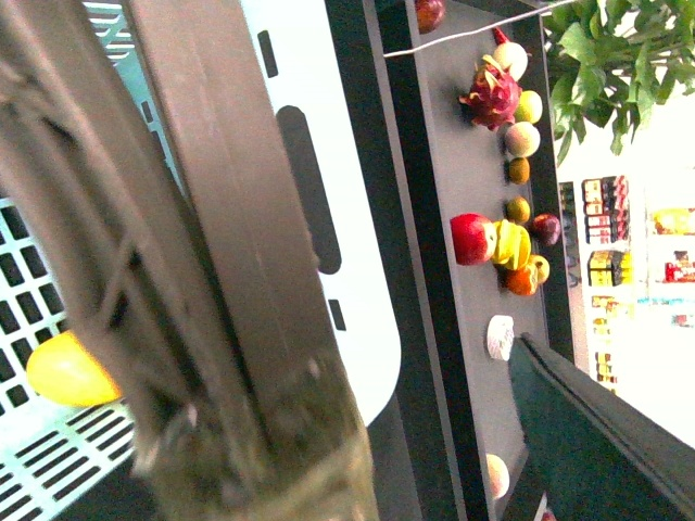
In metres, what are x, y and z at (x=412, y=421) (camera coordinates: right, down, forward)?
(0.101, 0.240, 0.671)

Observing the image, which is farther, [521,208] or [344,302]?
[521,208]

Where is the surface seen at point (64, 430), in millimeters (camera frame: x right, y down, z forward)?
(-182, 105, 276)

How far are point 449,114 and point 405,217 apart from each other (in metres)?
0.380

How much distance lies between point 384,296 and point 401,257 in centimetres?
30.2

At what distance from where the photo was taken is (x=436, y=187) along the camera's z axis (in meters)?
0.640

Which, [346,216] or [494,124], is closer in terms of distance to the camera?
[346,216]

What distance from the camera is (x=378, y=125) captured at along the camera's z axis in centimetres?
53.4

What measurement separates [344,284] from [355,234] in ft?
0.113

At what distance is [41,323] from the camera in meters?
0.298

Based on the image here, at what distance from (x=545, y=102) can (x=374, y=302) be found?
42.53 inches

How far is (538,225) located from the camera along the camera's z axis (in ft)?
3.953

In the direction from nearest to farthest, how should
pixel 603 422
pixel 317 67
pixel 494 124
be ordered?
pixel 603 422 < pixel 317 67 < pixel 494 124

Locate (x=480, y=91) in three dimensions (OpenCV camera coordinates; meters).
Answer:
(0.255, -0.335, 0.825)

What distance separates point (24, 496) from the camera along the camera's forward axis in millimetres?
230

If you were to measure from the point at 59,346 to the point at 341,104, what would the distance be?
241mm

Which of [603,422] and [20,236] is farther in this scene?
[20,236]

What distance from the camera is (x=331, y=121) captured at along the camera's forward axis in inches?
10.32

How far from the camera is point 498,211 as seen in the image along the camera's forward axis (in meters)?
1.046

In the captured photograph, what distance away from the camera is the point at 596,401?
75 millimetres

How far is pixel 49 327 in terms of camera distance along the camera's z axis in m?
0.302

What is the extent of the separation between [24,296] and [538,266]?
1057 millimetres

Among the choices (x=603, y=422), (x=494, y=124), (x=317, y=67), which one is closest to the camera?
(x=603, y=422)
